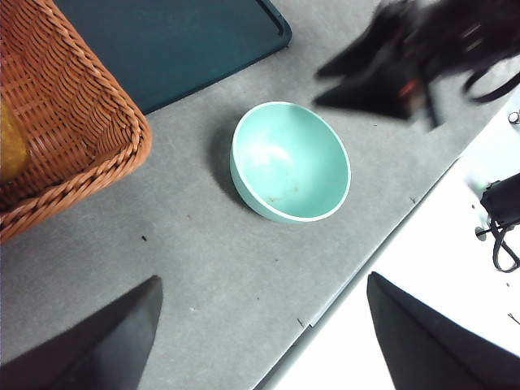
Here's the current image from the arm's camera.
Sideways and up-down adjustment to point the claw at the basket at 66,123? Round it. Write numbers in words.
Seventeen centimetres to the left, then two centimetres up

From what the wrist cam shows, up or down to be dead-on the tray at 179,41?
Up

From the jaws, how far left or right is the tray at 179,41? Round it. Write numbers in words.
Nine centimetres to the left

How far forward until the jaws are level with the basket at 66,123? Round it. Write numbers in words.
Twenty-one centimetres

